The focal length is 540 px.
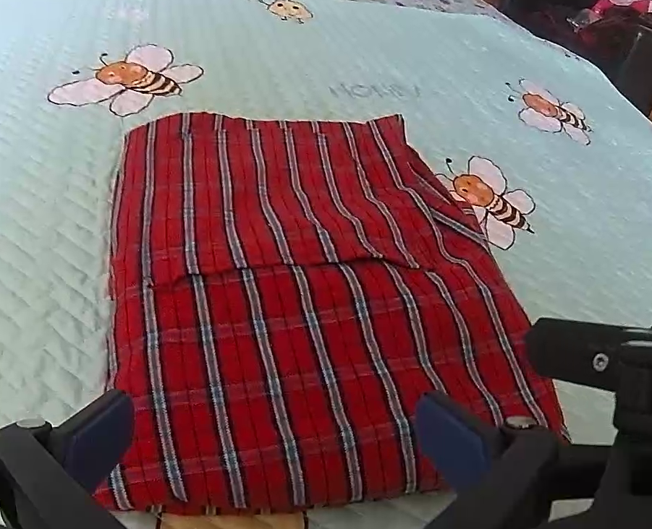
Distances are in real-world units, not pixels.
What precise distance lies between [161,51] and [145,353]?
455 mm

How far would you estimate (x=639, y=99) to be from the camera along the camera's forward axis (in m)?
1.289

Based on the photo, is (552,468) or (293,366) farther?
(293,366)

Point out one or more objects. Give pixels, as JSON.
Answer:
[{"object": "red plaid garment", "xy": [304, 298]}]

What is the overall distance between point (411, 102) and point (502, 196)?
0.178 m

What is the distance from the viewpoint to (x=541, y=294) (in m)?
0.393

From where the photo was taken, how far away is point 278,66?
59.8 cm

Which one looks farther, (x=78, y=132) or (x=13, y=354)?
(x=78, y=132)

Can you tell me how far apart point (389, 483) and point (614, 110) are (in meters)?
0.754

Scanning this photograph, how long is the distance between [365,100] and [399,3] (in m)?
0.494

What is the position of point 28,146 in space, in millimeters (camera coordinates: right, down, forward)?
(-248, -101, 398)

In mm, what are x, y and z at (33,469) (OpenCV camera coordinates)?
(-46, 33, 74)

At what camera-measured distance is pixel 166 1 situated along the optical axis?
2.354 ft

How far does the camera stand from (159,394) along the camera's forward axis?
234 mm

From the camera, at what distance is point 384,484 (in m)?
0.236

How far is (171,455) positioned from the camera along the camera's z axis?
218 millimetres

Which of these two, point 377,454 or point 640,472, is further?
point 377,454

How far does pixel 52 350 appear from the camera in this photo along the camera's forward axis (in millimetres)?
265
